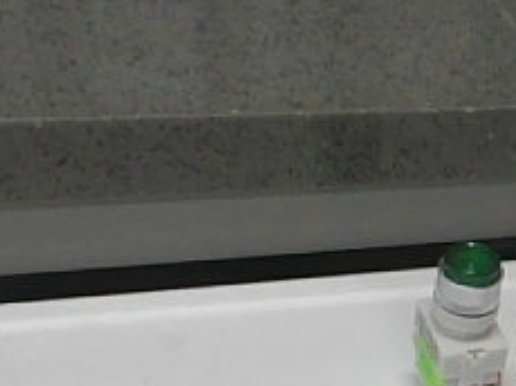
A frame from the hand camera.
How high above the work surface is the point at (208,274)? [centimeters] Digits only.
0.0
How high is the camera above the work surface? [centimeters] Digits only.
33.2
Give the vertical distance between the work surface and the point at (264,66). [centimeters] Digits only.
9.5
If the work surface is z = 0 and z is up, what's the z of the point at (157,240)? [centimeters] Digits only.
2.3
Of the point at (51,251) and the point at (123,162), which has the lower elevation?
point at (51,251)
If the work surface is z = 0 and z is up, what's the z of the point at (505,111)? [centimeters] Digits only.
9.4
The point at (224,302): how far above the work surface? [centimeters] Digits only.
0.0
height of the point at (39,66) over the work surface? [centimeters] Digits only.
9.6
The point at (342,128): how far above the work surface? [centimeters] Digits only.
8.8
